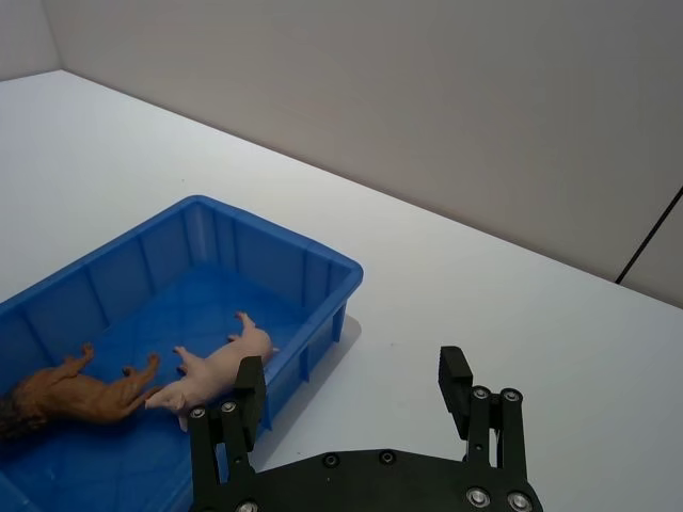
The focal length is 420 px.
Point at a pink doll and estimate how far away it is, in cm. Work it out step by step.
Position in the image: (225, 364)
Opposite edges: (158, 407), (256, 325)
Size in the image = sqrt((256 - 158)^2 + (407 - 325)^2) = 128 px
True size ≈ 8.6 cm
Distance = focal length * true size / size in the image = 420 * 8.6 / 128 = 28.2 cm
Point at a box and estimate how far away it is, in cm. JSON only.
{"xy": [310, 256], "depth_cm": 34.2}
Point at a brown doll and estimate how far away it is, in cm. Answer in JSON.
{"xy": [80, 394], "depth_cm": 26.6}
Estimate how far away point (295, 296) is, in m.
0.38
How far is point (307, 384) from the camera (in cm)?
32.5
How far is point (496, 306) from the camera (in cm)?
41.3
